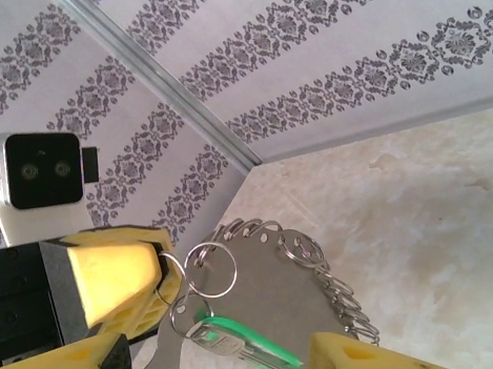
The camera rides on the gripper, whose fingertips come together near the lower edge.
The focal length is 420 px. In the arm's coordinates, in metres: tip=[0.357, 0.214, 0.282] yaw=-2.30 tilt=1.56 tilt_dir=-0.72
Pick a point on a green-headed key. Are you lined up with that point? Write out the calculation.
Green-headed key: at (263, 343)
Spot straight below the gripper: below the image
Offset right in the image ≈ -0.025 m
Offset up in the image ≈ 0.055 m
Image right, in the arm's axes = (cos(yaw), sin(yaw)) = (cos(-2.30), sin(-2.30)) = (-0.666, -0.746)
Image up, in the arm's axes = (-sin(yaw), cos(yaw)) = (0.746, -0.666)
Move = offset right × image right + offset up × image up = -0.025 × (-0.666, -0.746) + 0.055 × (0.746, -0.666) = (0.058, -0.018) m
Goal = tip + move = (0.357, 0.214) + (0.058, -0.018) = (0.415, 0.196) m
Length of the move = √(0.058² + (-0.018)²) = 0.061 m
Lined up (within 0.02 m)? 0.061 ≥ 0.02, so no
